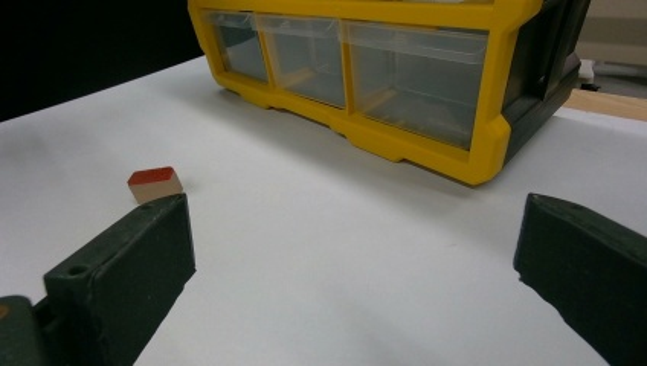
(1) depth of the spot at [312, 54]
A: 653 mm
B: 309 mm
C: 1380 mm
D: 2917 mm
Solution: B
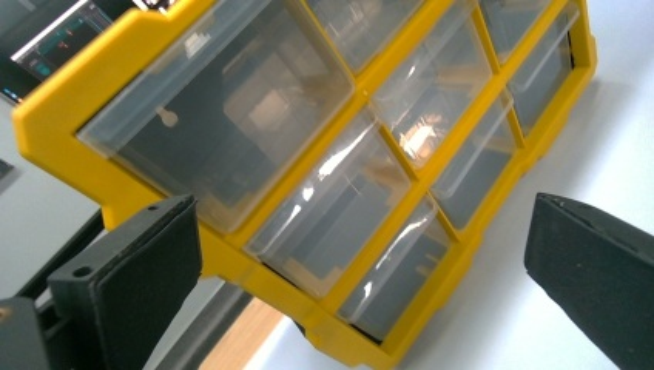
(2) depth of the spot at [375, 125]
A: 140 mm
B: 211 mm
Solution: B
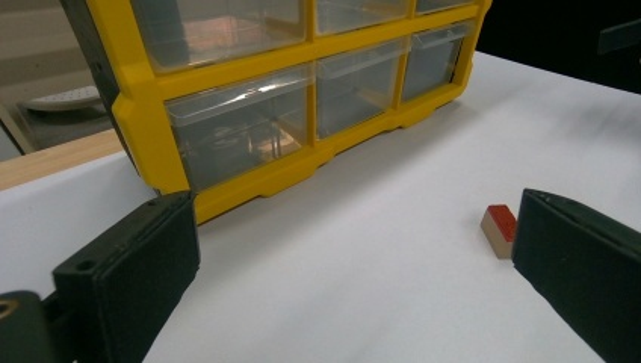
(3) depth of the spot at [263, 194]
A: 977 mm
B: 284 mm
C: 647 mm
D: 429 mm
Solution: B
